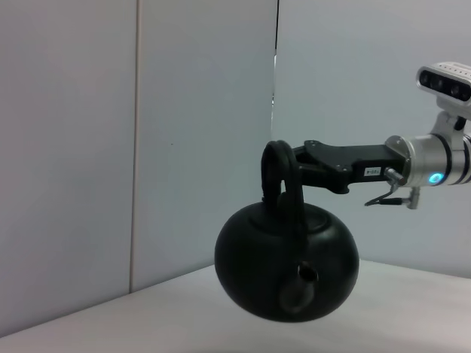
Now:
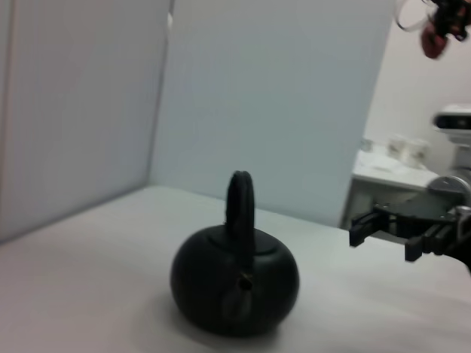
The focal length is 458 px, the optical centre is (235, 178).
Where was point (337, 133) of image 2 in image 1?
hidden
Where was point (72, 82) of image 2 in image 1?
[190, 149]
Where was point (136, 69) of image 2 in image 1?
[247, 136]
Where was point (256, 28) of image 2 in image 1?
[356, 85]
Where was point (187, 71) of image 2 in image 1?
[294, 133]
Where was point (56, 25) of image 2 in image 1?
[173, 102]
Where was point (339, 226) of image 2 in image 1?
out of view
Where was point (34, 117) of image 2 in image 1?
[158, 179]
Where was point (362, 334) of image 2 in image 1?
out of view
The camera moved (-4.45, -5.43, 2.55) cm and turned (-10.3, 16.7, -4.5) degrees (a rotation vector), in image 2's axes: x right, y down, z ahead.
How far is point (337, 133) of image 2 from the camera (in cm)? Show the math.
Same point in image 1: hidden, so can't triangulate
Estimated depth ≈ 85.5 cm
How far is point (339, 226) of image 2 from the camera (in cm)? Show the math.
Same point in image 1: out of view, so can't triangulate
Estimated depth ≈ 89.9 cm
